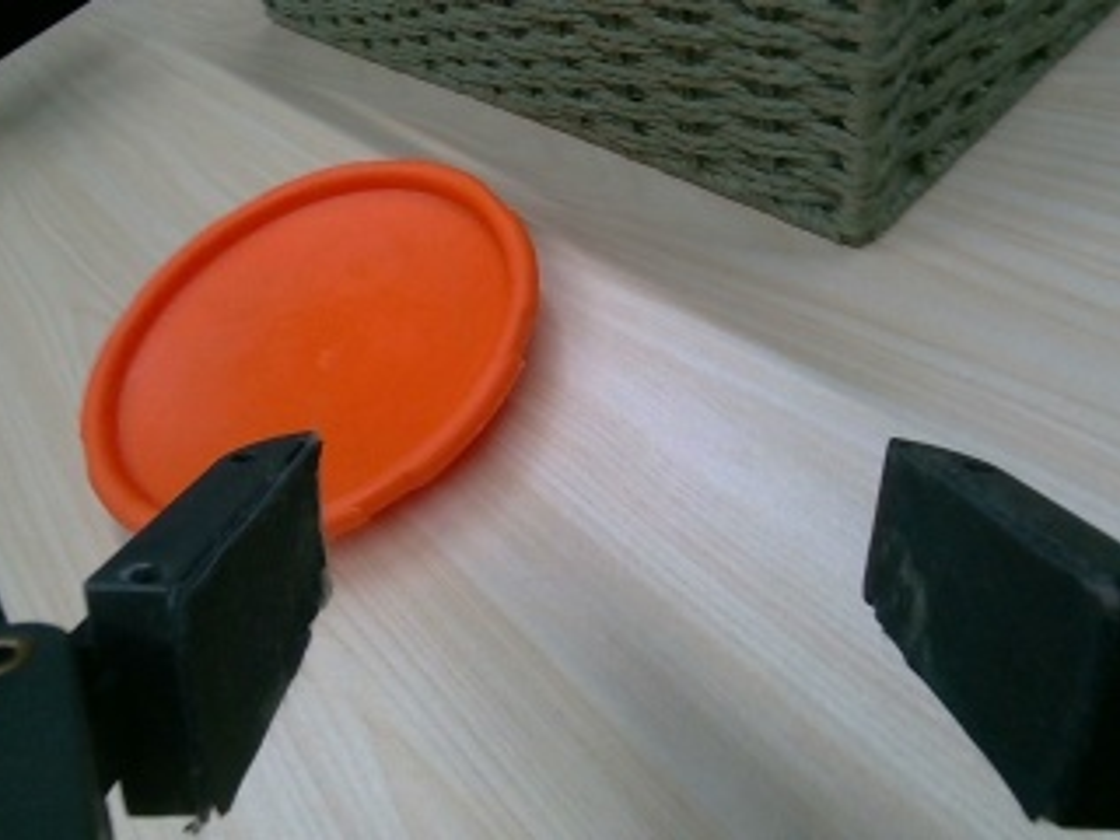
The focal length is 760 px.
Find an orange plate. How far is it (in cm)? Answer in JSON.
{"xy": [334, 320], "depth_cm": 25.3}
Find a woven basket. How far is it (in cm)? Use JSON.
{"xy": [806, 103], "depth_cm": 19.0}
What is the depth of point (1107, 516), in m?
0.155
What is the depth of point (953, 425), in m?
0.176
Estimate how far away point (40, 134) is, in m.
0.446
